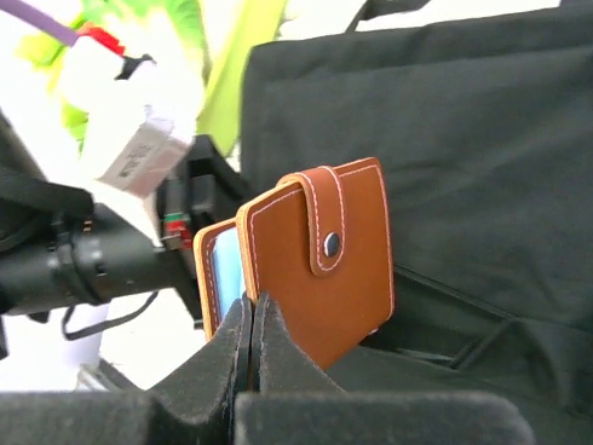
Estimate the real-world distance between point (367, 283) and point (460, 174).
Approximately 13.2 centimetres.
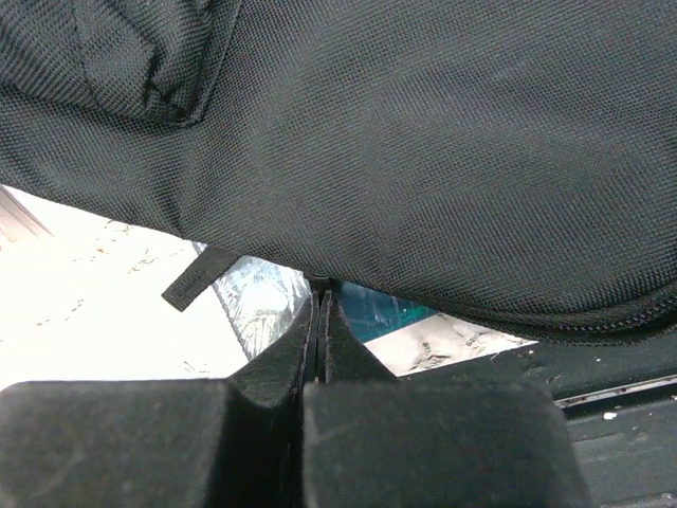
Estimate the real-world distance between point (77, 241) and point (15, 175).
Approximately 8.2 centimetres.
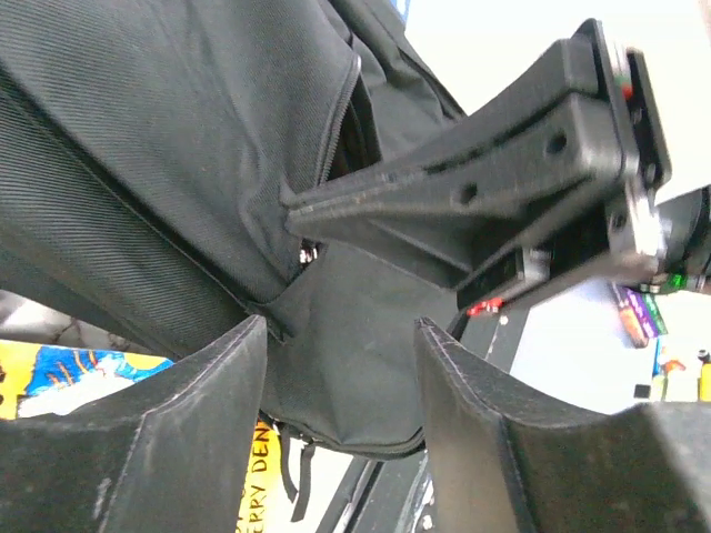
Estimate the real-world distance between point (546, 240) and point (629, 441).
Approximately 12.4 centimetres.
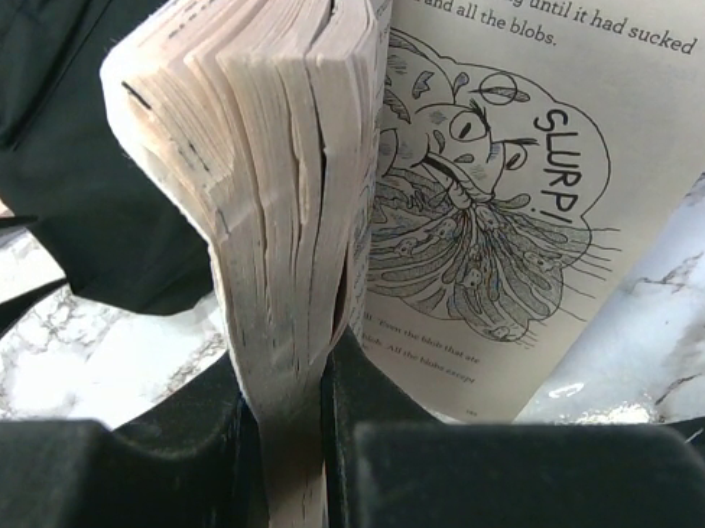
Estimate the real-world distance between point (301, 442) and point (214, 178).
Approximately 5.9 centimetres.
